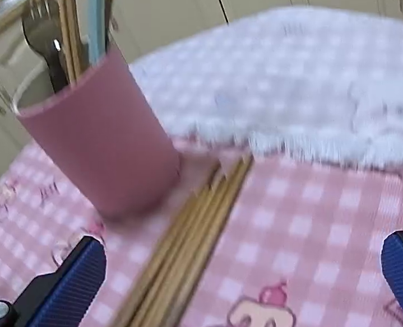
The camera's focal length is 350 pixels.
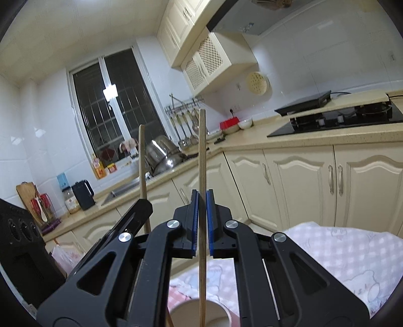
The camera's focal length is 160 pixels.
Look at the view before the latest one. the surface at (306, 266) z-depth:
17.9 centimeters
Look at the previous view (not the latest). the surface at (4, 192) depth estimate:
34.6 centimeters
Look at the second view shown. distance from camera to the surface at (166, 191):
100.1 centimeters
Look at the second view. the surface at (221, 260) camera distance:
28.6 centimeters
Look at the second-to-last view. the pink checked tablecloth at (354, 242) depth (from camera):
17.6 centimeters
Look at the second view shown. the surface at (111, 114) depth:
142.7 centimeters
